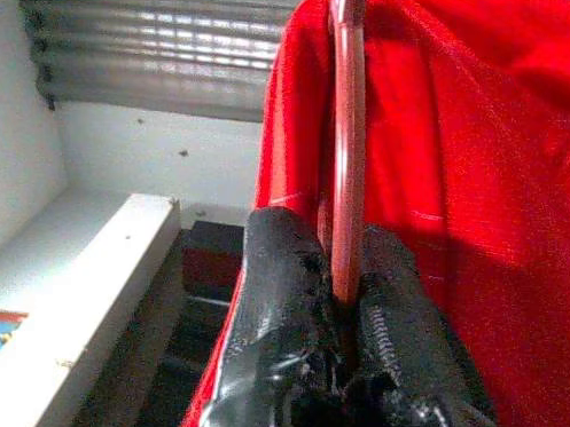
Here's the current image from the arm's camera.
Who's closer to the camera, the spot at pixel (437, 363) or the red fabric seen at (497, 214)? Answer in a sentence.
Between the spot at pixel (437, 363) and the red fabric seen at (497, 214), the one closer to the camera is the spot at pixel (437, 363).
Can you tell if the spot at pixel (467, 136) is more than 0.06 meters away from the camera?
Yes.
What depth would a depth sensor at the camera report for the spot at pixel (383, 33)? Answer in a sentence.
The spot at pixel (383, 33) lies at roughly 0.126 meters from the camera.
